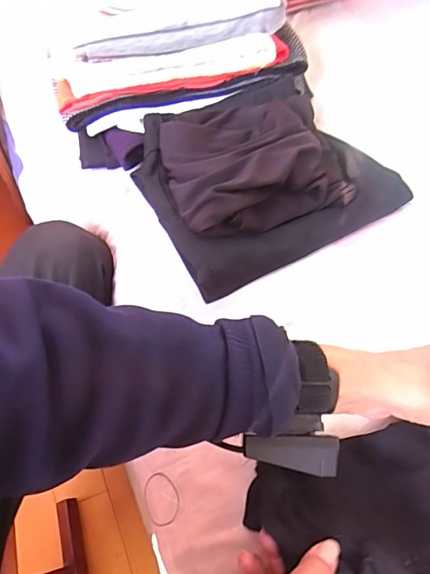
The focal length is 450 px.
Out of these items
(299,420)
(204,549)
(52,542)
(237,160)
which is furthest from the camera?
(52,542)

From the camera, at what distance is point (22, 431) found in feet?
0.751

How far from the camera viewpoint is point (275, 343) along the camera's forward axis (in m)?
0.298

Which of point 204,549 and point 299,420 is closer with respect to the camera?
point 299,420

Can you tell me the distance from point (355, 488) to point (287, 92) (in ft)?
1.500

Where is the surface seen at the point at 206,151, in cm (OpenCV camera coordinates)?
(-0.9, -14.7, 48.6)

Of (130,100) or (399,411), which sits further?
(130,100)

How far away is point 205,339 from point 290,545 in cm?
16.7

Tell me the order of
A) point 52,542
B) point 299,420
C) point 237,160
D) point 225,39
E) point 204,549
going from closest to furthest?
point 299,420 < point 204,549 < point 237,160 < point 225,39 < point 52,542

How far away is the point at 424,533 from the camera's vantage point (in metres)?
0.335

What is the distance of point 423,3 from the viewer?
29.03 inches

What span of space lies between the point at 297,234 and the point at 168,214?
137 millimetres

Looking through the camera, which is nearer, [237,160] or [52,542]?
[237,160]

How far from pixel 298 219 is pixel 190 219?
0.387 ft

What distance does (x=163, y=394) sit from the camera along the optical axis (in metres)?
0.265

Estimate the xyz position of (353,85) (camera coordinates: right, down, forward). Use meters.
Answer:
(0.207, -0.300, 0.665)

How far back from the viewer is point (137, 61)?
51.3 centimetres

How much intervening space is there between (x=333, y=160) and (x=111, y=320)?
368mm

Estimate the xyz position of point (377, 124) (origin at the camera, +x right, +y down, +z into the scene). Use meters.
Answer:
(0.242, -0.241, 0.662)

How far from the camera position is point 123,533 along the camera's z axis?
76.0cm

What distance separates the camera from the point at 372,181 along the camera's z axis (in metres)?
0.506

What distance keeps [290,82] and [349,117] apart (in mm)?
124

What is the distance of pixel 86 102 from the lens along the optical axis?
20.64 inches
